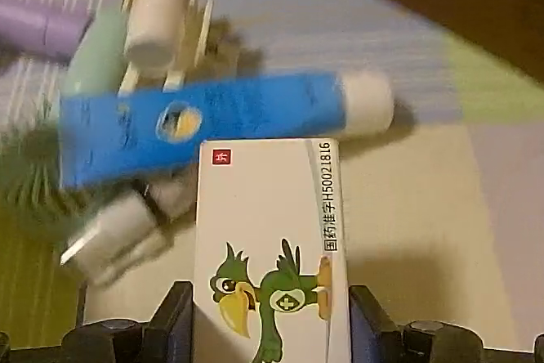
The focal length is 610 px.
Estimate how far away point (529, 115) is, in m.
0.268
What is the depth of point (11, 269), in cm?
25.6
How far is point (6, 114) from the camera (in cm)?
31.0
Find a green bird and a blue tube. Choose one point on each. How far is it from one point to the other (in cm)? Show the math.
Green bird: pixel (287, 289), depth ≈ 13.1 cm
Blue tube: pixel (110, 138), depth ≈ 24.3 cm
Difference across the image ≈ 7.7 cm
Depth difference = 24.3 − 13.1 = 11.2 cm
Straight-line distance = √(difference across the image² + depth difference²) = √(7.7² + 11.2²) = 13.6 cm
